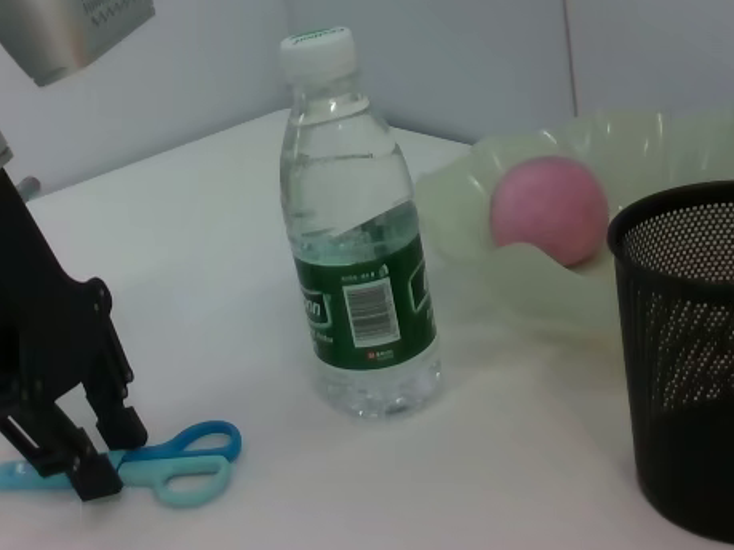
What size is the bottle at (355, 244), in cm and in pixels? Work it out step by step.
Real size ≈ 18.0 cm
Endpoints: (319, 31), (384, 415)
Apparent size = sqrt((384 - 319)^2 + (415 - 31)^2) = 389 px
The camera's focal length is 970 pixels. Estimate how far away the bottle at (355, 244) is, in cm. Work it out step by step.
Depth = focal length * real size / apparent size = 970 * 18.0 / 389 = 44.9 cm
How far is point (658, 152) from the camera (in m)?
0.57
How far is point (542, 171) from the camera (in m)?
0.53
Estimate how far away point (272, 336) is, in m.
0.55
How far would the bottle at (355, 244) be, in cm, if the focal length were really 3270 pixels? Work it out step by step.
Depth = focal length * real size / apparent size = 3270 * 18.0 / 389 = 151.3 cm
